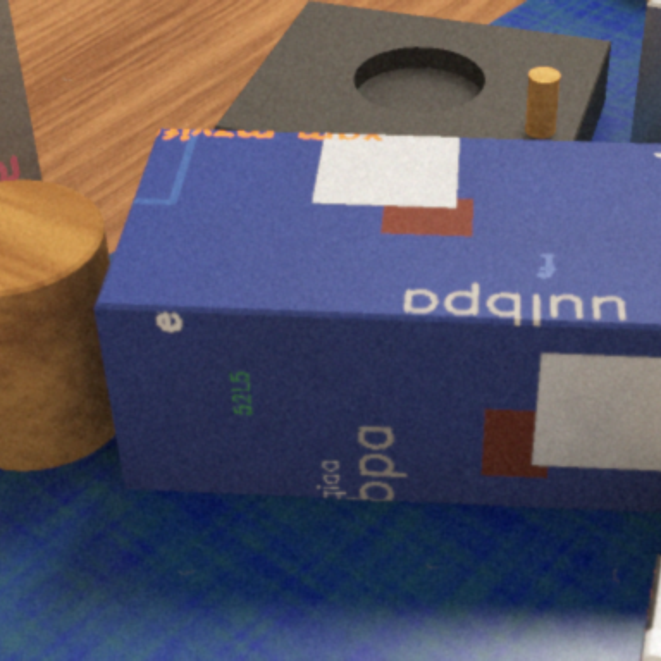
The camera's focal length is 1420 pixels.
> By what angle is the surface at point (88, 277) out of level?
90°
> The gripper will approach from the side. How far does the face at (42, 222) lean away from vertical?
90°
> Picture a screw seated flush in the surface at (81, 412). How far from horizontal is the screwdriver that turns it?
0°
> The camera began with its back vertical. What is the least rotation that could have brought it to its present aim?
39°
